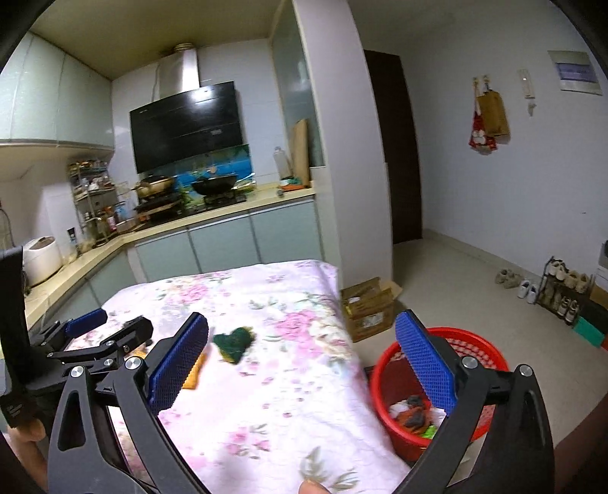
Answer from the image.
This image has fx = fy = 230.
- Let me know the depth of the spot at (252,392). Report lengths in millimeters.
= 256
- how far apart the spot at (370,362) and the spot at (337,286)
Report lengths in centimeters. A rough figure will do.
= 69
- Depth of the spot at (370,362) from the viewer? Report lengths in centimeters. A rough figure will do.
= 103
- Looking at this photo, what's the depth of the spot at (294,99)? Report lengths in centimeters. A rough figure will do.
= 124
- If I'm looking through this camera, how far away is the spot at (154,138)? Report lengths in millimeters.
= 1301
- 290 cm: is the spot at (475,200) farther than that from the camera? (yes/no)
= no
